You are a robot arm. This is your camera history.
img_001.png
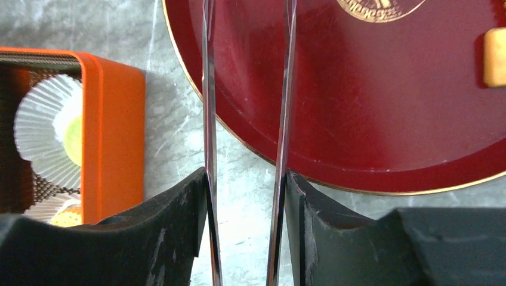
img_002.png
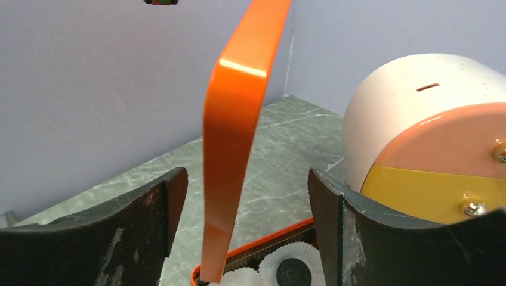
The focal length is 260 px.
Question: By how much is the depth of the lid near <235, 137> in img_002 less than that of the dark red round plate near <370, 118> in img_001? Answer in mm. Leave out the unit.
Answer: 107

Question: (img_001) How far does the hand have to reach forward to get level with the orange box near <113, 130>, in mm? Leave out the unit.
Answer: 40

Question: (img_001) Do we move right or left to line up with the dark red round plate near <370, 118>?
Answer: right

